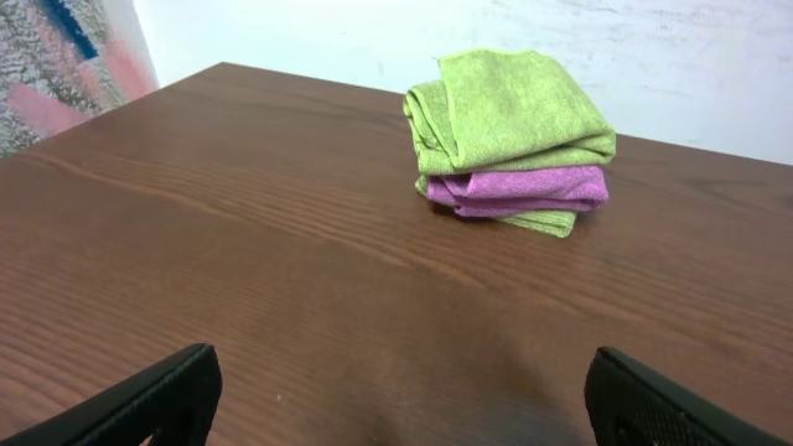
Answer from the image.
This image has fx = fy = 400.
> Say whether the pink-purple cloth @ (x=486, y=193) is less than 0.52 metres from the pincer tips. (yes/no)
Yes
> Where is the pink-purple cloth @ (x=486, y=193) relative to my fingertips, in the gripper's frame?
0.070 metres to the right, 0.049 metres down and 0.231 metres forward
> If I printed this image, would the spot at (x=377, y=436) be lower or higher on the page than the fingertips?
Lower
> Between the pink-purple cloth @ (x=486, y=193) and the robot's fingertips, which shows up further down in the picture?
The robot's fingertips
